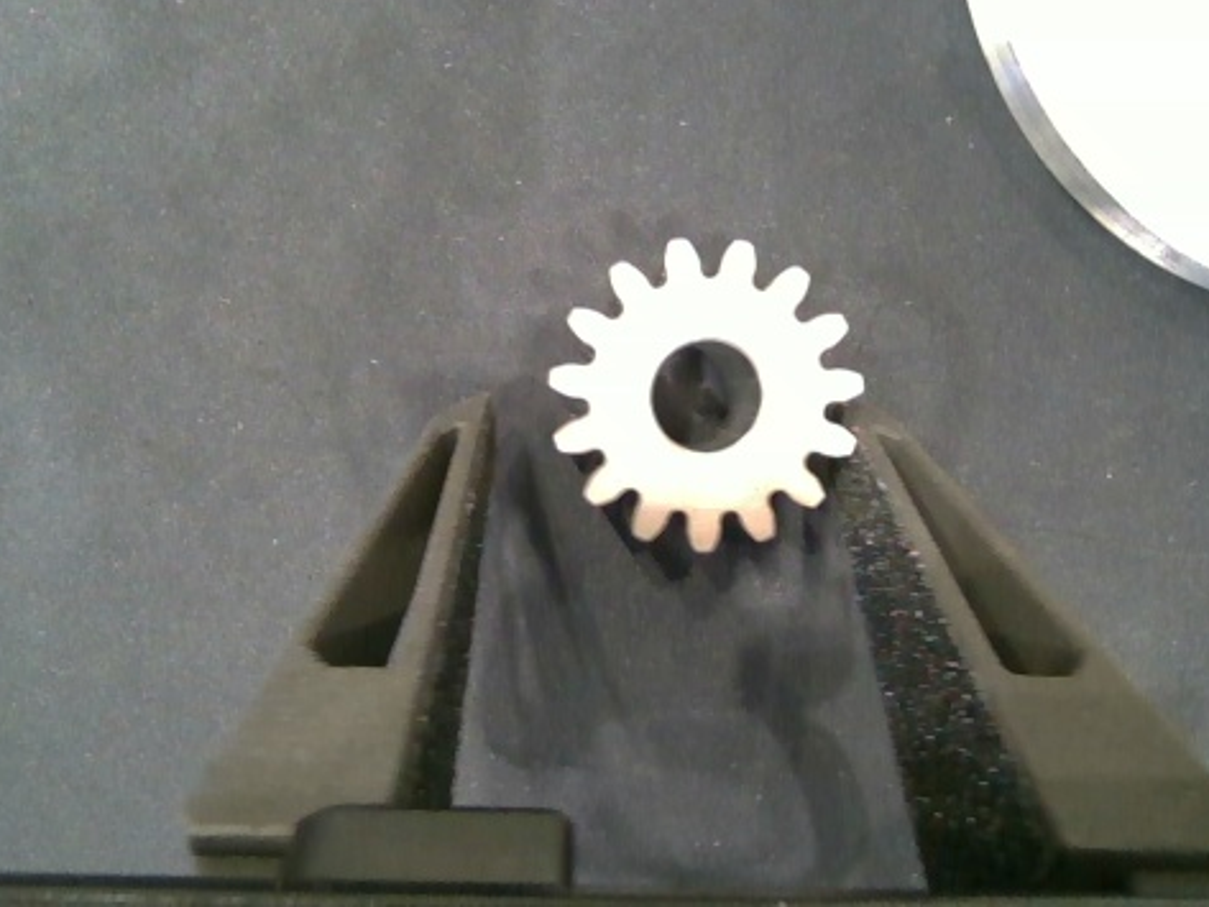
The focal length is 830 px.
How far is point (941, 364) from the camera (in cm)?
14.0
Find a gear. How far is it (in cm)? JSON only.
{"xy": [696, 310], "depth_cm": 10.8}
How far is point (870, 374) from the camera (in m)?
0.14
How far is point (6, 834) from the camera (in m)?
0.14
